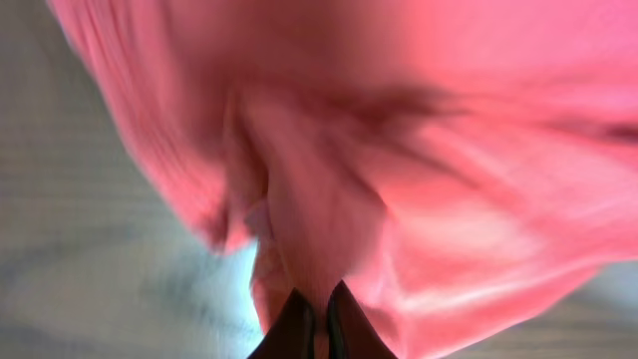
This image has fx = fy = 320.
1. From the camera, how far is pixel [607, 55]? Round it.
Roughly 0.15 metres from the viewpoint.
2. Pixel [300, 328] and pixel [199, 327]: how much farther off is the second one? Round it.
0.10 metres farther.
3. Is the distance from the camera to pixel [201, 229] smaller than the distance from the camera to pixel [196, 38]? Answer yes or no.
no
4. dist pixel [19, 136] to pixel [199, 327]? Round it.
roughly 0.12 metres
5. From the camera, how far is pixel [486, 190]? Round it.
I'd estimate 0.16 metres.
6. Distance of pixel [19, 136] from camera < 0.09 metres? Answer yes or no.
no
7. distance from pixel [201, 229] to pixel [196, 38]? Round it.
Roughly 0.08 metres.
